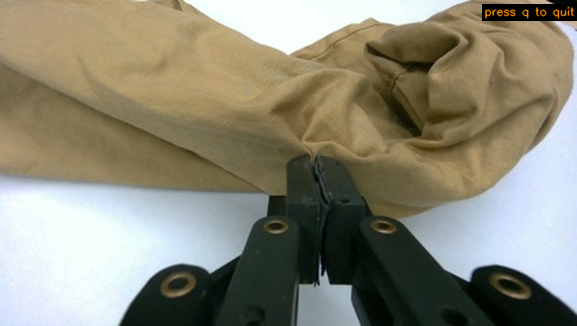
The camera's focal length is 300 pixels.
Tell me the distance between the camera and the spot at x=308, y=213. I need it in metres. About 0.08 m.
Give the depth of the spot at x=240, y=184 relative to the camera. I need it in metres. About 0.12 m.
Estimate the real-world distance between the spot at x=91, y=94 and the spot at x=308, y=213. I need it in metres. About 0.10 m.
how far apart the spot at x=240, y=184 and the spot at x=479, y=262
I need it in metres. About 0.11 m.
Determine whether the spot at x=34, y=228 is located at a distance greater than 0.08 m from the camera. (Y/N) Y.
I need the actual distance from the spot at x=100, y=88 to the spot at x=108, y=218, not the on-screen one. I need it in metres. About 0.05 m.
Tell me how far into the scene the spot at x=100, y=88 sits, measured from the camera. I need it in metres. About 0.12 m.
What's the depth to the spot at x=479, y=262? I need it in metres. About 0.13 m.
